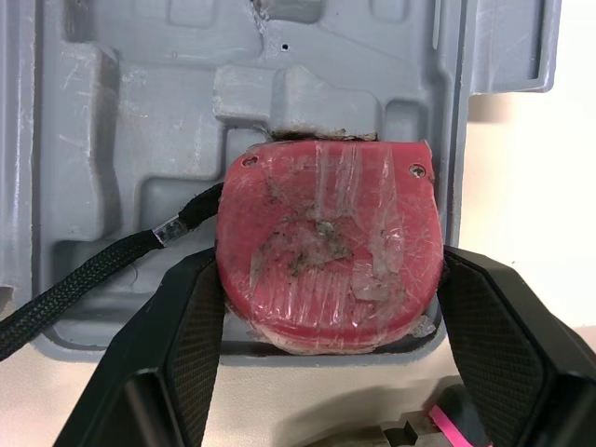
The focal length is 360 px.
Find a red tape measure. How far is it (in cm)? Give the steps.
Pixel: (326, 250)
Edge pixels: (217, 246), (442, 246)
Size in the image = 442 - 217 = 225 px
Physical size ~ 5.5 cm
Depth = focal length * physical size / size in the image = 360 * 5.5 / 225 = 8.8 cm
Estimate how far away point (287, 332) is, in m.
0.082
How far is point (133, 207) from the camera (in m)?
0.104
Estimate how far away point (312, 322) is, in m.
0.081
